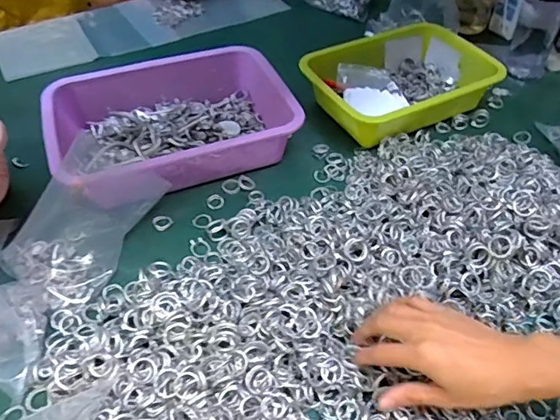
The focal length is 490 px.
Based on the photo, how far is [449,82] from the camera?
0.761 metres

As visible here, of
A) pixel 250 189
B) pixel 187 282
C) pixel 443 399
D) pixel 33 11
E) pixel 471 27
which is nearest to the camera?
pixel 443 399

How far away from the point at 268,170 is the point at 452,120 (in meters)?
0.293

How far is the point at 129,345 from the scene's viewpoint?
447 mm

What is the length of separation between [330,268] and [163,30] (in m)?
0.649

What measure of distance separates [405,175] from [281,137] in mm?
167

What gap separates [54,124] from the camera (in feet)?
1.992

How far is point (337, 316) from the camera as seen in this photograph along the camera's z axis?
47.6 cm

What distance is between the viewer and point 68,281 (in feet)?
1.724

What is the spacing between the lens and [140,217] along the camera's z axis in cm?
59.0

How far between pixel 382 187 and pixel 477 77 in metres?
0.295

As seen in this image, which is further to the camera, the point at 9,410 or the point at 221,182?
the point at 221,182

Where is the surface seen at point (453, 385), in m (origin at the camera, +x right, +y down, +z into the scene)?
(0.131, 0.132, 0.359)

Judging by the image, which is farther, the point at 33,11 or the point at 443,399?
the point at 33,11

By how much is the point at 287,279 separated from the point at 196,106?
34.6 centimetres

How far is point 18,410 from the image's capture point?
0.443m

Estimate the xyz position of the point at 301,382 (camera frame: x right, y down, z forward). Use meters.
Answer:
(0.019, 0.153, 0.432)

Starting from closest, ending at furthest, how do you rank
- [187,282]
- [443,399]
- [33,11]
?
[443,399]
[187,282]
[33,11]

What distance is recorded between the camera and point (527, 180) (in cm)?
52.8

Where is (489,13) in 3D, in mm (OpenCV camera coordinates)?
(397, -373, 901)

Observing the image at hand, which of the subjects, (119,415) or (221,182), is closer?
(119,415)

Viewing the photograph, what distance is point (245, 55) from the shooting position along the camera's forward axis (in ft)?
2.372

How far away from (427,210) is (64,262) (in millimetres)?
403
